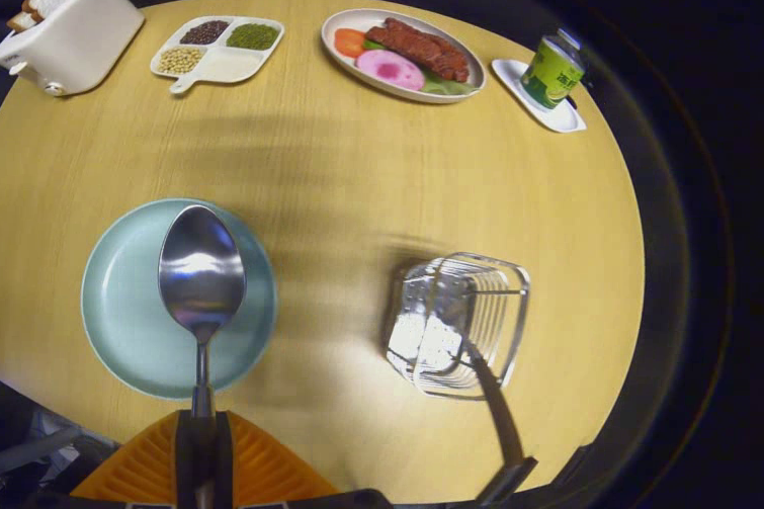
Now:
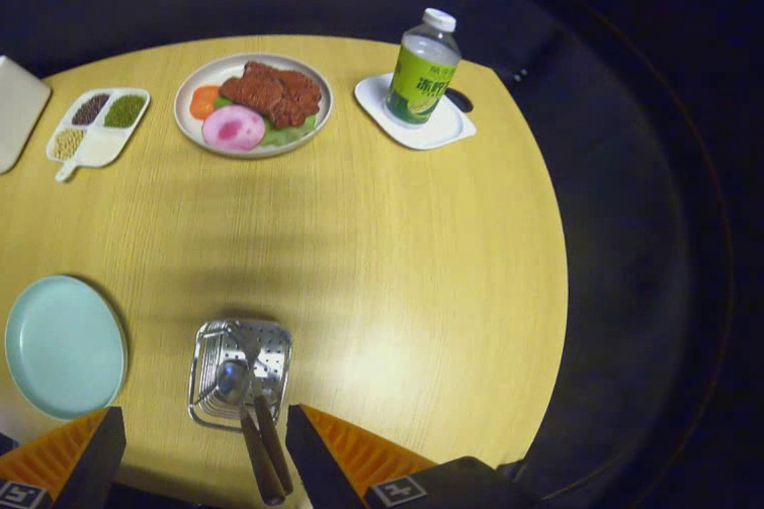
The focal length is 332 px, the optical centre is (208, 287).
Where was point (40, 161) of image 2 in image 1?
[139, 79]
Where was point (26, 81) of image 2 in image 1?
[122, 3]
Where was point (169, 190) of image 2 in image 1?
[324, 118]
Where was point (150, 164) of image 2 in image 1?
[294, 88]
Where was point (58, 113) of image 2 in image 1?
[160, 36]
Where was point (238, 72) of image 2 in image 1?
[379, 24]
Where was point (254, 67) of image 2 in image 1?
[396, 23]
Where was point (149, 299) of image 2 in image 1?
[300, 239]
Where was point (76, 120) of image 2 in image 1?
[187, 41]
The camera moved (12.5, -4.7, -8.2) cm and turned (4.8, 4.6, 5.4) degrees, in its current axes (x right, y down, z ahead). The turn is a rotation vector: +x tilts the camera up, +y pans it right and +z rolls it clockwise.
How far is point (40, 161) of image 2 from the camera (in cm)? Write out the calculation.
Match in image 1: (139, 79)
Lens distortion: too large to triangulate
Depth ≈ 46.7 cm
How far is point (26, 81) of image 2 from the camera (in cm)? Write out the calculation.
Match in image 1: (122, 3)
Lens distortion: too large to triangulate
Depth ≈ 41.7 cm
